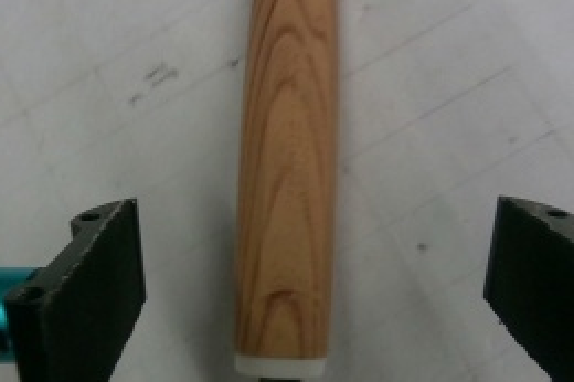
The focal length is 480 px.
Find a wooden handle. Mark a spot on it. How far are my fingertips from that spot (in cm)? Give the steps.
Where the fingertips would meet: pixel (301, 244), depth: about 11.2 cm
Wooden handle: pixel (290, 126), depth: about 10.5 cm
Ahead = object depth - fingertip depth = 10.5 - 11.2 = -0.7 cm
Right of the fingertips: about -0.3 cm
Down from the fingertips: about -2.6 cm
Straight-line distance = sqrt(ahead^2 + right^2 + down^2) = sqrt((-0.7)^2 + (-0.3)^2 + (-2.6)^2) = 2.7 cm
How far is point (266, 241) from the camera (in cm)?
10.1
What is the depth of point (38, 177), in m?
0.128
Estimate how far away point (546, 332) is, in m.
0.078
